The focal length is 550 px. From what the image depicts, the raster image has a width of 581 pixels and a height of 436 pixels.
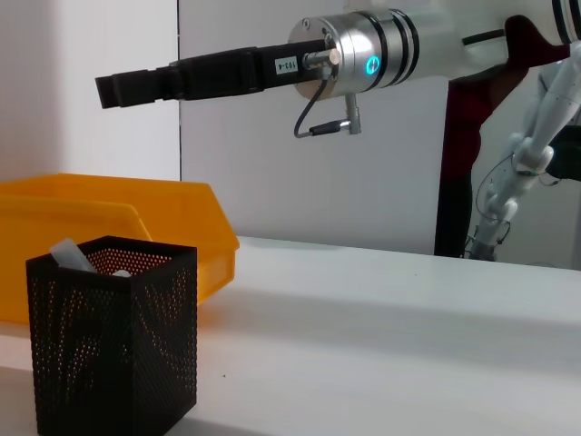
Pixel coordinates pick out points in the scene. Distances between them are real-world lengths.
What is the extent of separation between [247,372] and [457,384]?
156 millimetres

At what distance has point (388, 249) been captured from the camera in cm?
83.4

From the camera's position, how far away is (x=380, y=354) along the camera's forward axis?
45.8cm

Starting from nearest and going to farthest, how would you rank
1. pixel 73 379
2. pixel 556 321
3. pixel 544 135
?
pixel 73 379
pixel 556 321
pixel 544 135

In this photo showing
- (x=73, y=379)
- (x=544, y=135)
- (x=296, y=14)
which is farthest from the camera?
(x=544, y=135)

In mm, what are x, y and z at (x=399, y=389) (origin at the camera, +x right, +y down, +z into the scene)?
(84, 123, 405)

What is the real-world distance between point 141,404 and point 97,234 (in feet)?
0.586

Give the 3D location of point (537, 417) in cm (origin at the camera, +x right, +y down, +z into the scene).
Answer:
(16.9, 13.2, 37.3)

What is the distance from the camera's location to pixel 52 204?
0.451m

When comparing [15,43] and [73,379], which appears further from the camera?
[15,43]

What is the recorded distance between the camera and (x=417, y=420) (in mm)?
366

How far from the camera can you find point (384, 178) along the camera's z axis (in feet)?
2.679

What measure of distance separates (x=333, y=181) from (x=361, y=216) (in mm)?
68

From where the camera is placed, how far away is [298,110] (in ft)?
2.716

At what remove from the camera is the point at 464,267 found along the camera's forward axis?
2.351 ft

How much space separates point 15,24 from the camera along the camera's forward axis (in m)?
0.548

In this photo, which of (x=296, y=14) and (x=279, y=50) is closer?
(x=279, y=50)

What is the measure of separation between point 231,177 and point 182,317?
0.544 m

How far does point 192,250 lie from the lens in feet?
1.157

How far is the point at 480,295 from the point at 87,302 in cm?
44.5

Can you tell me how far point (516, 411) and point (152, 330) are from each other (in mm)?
251

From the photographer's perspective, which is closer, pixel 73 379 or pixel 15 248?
pixel 73 379

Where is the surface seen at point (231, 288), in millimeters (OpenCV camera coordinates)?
(-58, 76, 614)
